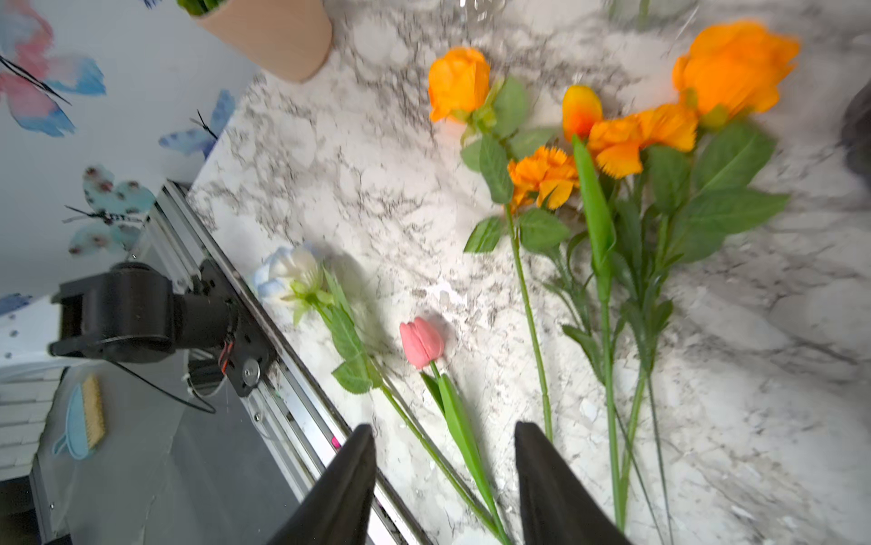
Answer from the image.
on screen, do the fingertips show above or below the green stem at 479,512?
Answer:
above
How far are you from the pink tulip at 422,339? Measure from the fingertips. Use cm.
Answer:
17.9 centimetres
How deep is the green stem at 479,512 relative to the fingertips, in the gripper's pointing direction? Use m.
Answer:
0.086 metres
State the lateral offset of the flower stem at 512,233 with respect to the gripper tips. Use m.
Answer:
0.064 metres right
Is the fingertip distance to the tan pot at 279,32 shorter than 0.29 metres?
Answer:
no
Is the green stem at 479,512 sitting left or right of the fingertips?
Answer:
right
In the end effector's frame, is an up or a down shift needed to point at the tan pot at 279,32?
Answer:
up
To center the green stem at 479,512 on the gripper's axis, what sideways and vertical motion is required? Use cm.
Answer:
3.4 centimetres right, 20.3 centimetres down
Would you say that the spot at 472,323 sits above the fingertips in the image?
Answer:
yes
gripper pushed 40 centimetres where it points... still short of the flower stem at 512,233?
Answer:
no
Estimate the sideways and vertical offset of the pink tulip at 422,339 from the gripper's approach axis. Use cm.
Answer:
1.6 centimetres left, 8.6 centimetres down
